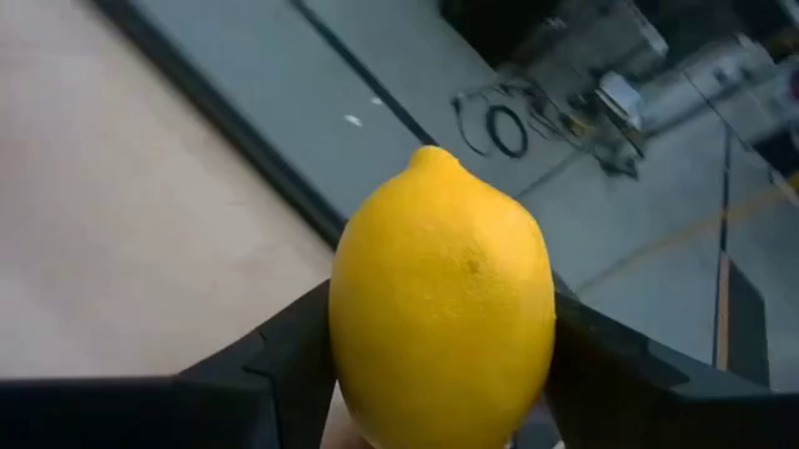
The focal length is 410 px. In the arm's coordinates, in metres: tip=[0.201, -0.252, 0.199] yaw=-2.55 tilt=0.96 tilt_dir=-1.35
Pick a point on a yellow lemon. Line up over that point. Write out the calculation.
Yellow lemon: at (445, 299)
Going straight down, the gripper lands at: (442, 294)
Error right in the image ≈ -0.020 m
Error up in the image ≈ -0.014 m
Image right, in the arm's axes = (cos(yaw), sin(yaw)) = (cos(-2.55), sin(-2.55)) = (-0.830, -0.558)
Image up, in the arm's axes = (-sin(yaw), cos(yaw)) = (0.558, -0.830)
Move = error right × image right + error up × image up = -0.020 × (-0.830, -0.558) + (-0.014) × (0.558, -0.830) = (0.009, 0.023) m
Target = tip + move = (0.201, -0.252) + (0.009, 0.023) = (0.210, -0.229) m
Distance to move = √(0.009² + 0.023²) = 0.025 m
Lined up before the move (within 0.02 m)? 0.025 ≥ 0.02, so no
